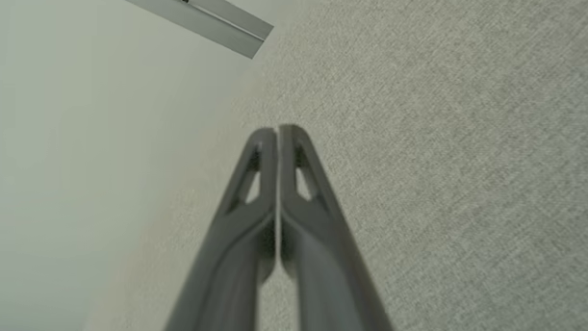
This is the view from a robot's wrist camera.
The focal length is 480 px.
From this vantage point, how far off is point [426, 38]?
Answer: In camera coordinates, point [426, 38] has a depth of 9.3 inches.
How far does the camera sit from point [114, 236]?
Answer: The camera sees point [114, 236] at a depth of 41.3 inches.
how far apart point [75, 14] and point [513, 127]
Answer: Measured point to point, point [75, 14] and point [513, 127] are 28.4 inches apart.
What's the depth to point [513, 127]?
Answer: Looking through the camera, point [513, 127] is about 7.2 inches away.
